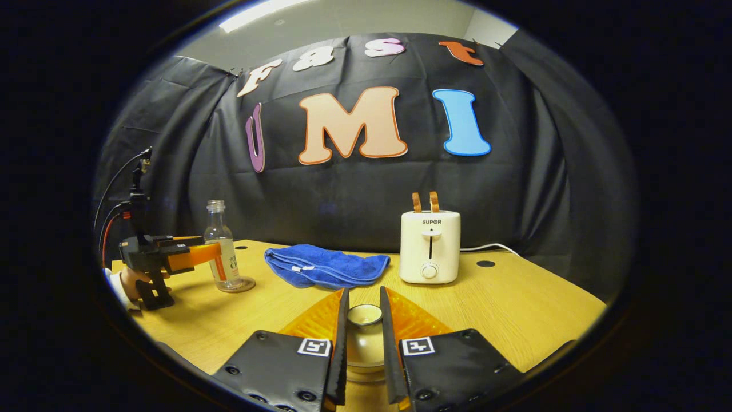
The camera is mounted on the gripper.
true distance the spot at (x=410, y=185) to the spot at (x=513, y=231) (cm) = 42.9
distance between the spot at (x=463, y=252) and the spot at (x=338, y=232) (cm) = 46.6
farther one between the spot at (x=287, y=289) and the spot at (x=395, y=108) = spot at (x=395, y=108)
